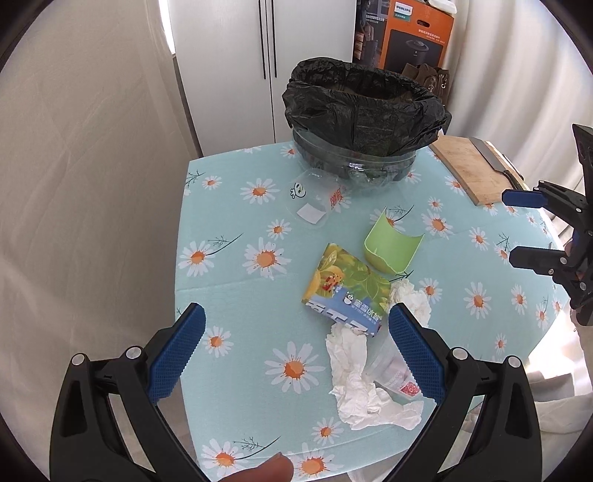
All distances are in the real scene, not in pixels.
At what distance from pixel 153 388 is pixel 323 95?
302 millimetres

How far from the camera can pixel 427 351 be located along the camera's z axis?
0.07 meters

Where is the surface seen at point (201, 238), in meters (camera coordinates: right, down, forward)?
(-0.149, -0.005, 0.340)

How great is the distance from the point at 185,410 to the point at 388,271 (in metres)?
0.32

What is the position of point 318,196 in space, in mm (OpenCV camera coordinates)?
(38, -75, 378)

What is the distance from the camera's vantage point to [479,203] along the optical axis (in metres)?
0.38

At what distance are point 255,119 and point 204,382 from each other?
1406 mm

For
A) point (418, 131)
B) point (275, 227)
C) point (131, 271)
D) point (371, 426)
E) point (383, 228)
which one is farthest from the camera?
point (131, 271)

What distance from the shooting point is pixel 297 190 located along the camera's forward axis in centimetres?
36.7

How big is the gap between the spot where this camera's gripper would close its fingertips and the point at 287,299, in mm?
163

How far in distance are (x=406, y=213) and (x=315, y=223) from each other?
0.541ft

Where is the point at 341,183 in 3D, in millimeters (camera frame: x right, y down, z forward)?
(73, -91, 352)

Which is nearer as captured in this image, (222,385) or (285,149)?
(222,385)

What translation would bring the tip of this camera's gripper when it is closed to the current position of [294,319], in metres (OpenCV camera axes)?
(-0.002, 0.062, 0.143)

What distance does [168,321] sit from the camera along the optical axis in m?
0.59

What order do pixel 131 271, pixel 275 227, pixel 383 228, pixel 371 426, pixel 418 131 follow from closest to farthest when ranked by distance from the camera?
pixel 371 426 < pixel 418 131 < pixel 383 228 < pixel 275 227 < pixel 131 271

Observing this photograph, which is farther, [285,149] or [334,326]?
[285,149]

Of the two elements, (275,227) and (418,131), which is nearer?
(418,131)

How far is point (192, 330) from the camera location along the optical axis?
3.70 inches

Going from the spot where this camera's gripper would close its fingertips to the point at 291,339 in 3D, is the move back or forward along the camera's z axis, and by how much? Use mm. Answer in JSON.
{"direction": "forward", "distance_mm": 130}

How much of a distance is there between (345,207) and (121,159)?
572mm

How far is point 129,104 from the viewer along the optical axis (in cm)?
45.3

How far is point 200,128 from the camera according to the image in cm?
121.1

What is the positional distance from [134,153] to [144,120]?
15.6cm

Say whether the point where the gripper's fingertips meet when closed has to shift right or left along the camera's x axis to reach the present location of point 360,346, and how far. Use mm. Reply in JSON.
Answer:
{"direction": "right", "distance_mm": 67}

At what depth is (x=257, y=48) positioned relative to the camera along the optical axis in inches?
34.70

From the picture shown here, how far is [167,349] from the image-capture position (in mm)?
72
